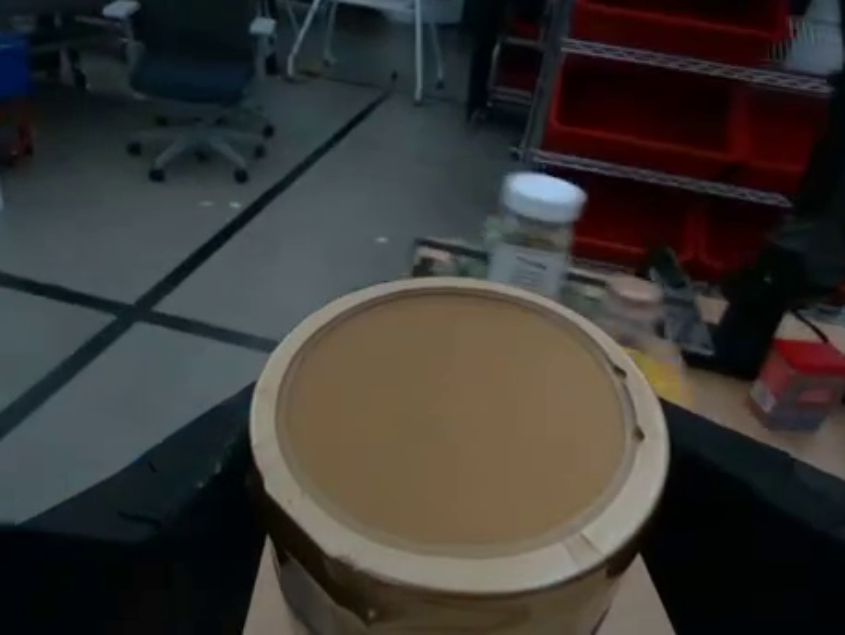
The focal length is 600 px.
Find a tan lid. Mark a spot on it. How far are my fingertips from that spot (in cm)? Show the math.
Where the fingertips would meet: pixel (457, 412), depth ≈ 11.0 cm
Tan lid: pixel (452, 423), depth ≈ 8.7 cm
Forward = object depth - fingertip depth = 8.7 - 11.0 = -2.3 cm
Right of the fingertips ≈ -0.3 cm
Down from the fingertips ≈ -0.2 cm
Distance = √(forward² + right² + down²) = √((-2.3)² + (-0.3)² + (-0.2)²) = 2.3 cm
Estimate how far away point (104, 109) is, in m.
3.587
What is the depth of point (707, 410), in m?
0.593
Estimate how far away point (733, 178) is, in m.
1.768
